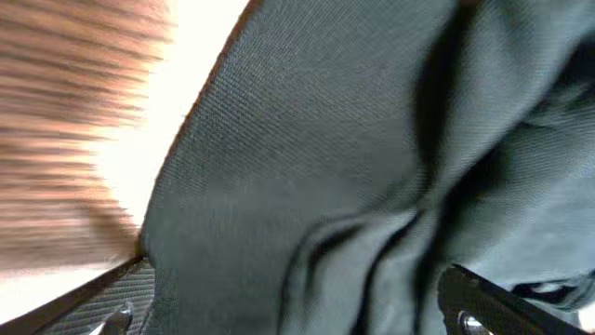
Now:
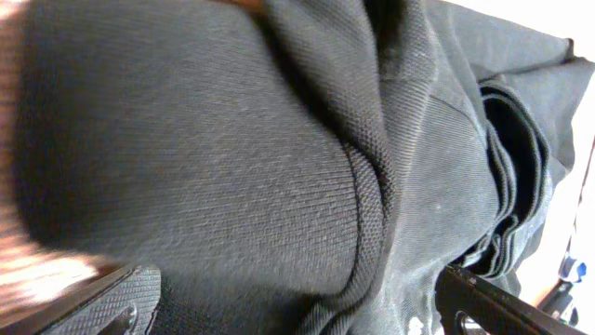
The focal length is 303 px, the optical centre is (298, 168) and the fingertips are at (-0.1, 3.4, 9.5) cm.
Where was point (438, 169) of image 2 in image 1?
[572, 205]
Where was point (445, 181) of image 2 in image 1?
[571, 218]
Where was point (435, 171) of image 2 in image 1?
[568, 206]
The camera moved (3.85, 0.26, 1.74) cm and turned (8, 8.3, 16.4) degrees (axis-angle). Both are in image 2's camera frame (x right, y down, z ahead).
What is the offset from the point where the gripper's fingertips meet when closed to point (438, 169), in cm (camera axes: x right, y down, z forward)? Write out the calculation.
In image 1: (572, 205)
Lens distortion: small
Corrected for the turn = (572, 205) rotated by (-8, -8.3, -16.4) degrees = (508, 176)
Shift in x = 508 − 438 = 70 px
Pixels from centre = 508 − 298 = 210 px
Depth = (focal length × move right − pixels from centre × move ahead) / shift = (303 × 3.85 − 210 × 1.74) / 70 = (1166.55 − 365.4) / 70 = 801.15 / 70 = 11.4 cm
Right of the camera = (x − centre x) × depth / focal length = (438 − 298) × 11.4 / 303 = 5.3 cm
Down from the camera = (y − centre y) × depth / focal length = (169 − 168) × 11.4 / 303 = 0.0 cm
Offset = (right, down, depth) − fingertips = (5.3, 0.0, 11.4) − (-0.1, 3.4, 9.5) = (5.4, -3.4, 1.9) cm
Between the fingers? no
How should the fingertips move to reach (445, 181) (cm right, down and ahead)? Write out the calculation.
In image 1: (571, 218)
Lens distortion: small
Corrected for the turn = (571, 218) rotated by (-8, -8.3, -16.4) degrees = (512, 187)
Shift in x = 512 − 445 = 67 px
Pixels from centre = 512 − 298 = 214 px
Depth = (focal length × move right − pixels from centre × move ahead) / shift = (303 × 3.85 − 214 × 1.74) / 67 = (1166.55 − 372.36) / 67 = 794.19 / 67 = 11.9 cm
Right of the camera = (x − centre x) × depth / focal length = (445 − 298) × 11.9 / 303 = 5.8 cm
Down from the camera = (y − centre y) × depth / focal length = (181 − 168) × 11.9 / 303 = 0.5 cm
Offset = (right, down, depth) − fingertips = (5.8, 0.5, 11.9) − (-0.1, 3.4, 9.5) = (5.9, -2.9, 2.4) cm
Between the fingers? no
